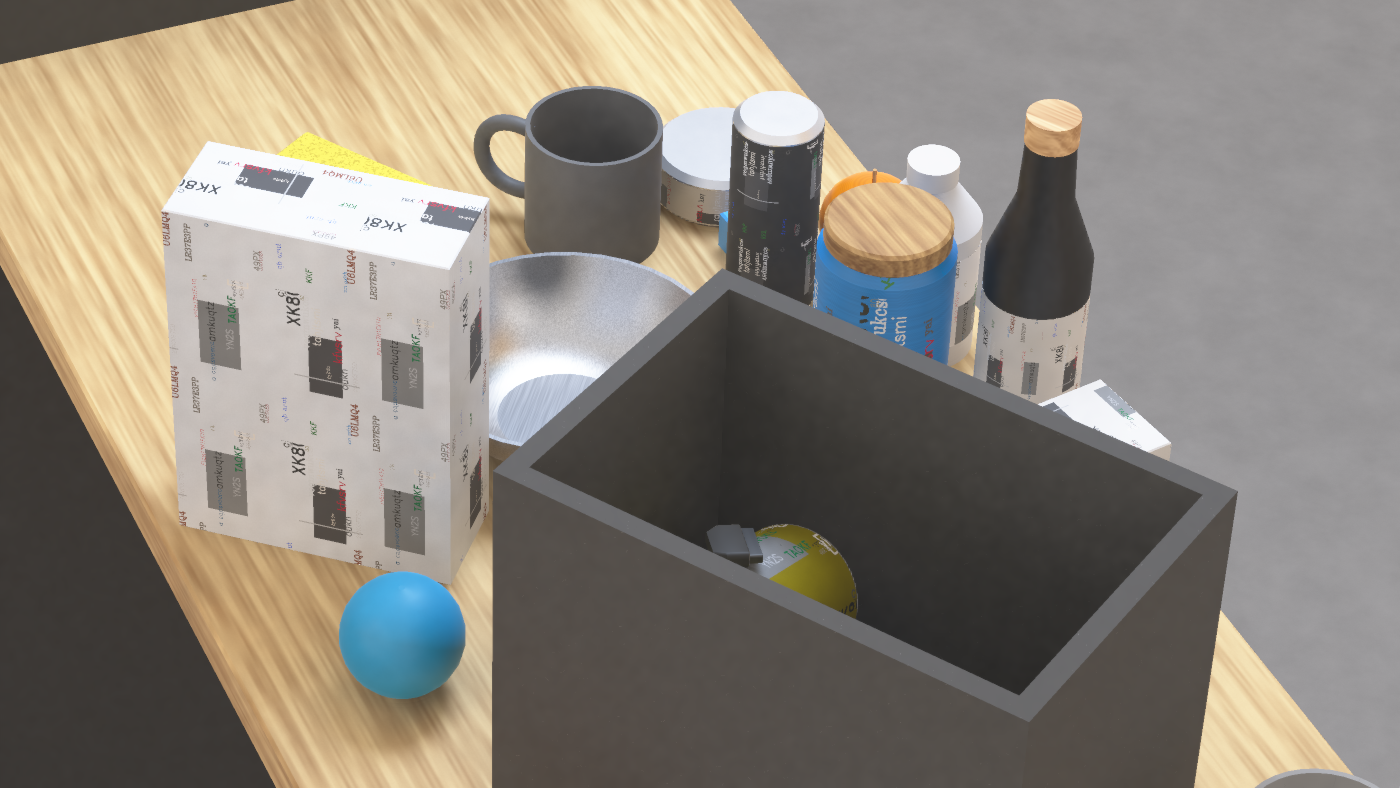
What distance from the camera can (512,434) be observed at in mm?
2404

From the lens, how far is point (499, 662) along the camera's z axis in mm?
2119

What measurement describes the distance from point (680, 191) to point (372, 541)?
1.196 feet

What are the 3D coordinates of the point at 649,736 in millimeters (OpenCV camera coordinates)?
(-25, 168, 2081)

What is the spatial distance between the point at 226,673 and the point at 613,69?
0.59 metres

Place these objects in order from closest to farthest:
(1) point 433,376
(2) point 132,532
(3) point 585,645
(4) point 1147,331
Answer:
(3) point 585,645 < (1) point 433,376 < (2) point 132,532 < (4) point 1147,331

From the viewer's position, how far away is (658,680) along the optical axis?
205.5cm

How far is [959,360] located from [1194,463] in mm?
1331

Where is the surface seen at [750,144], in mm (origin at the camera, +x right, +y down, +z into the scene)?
(29, -143, 2421)

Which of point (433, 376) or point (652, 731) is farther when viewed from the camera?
point (433, 376)

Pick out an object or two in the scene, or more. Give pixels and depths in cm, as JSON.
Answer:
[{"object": "plug", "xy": [734, 544], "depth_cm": 212.3}, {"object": "bottle", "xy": [1038, 268], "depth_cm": 230.4}]

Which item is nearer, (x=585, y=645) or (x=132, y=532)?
(x=585, y=645)

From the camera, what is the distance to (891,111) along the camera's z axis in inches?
164.53

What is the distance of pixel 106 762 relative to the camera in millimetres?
3083

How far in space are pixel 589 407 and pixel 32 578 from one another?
37.92 inches

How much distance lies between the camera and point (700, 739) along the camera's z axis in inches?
81.10

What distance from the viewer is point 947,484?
214.5 cm

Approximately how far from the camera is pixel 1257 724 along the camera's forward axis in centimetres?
224.4
